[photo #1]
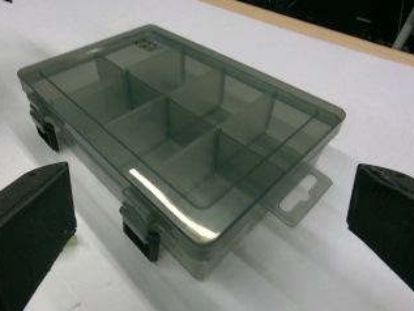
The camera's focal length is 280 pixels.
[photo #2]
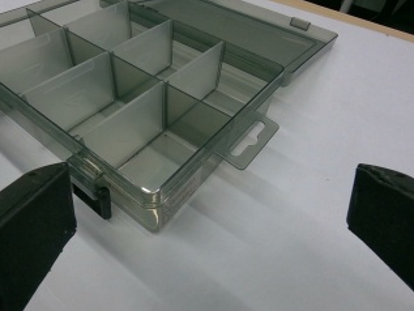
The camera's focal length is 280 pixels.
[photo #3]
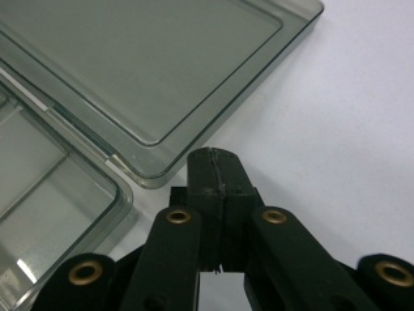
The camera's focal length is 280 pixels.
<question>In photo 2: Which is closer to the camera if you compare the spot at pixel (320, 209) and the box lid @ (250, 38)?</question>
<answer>the spot at pixel (320, 209)</answer>
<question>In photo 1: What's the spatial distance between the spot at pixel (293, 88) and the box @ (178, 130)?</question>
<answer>~8.7 cm</answer>
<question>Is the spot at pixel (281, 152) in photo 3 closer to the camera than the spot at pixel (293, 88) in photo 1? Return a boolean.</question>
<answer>true</answer>
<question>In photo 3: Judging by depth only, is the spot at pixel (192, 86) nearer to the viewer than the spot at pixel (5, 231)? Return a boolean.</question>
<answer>false</answer>
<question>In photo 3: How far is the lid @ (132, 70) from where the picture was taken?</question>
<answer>~14.9 cm</answer>
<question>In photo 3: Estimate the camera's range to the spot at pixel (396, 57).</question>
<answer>~15.6 cm</answer>
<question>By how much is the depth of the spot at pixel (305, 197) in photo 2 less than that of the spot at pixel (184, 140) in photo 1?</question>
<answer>3.5 cm</answer>
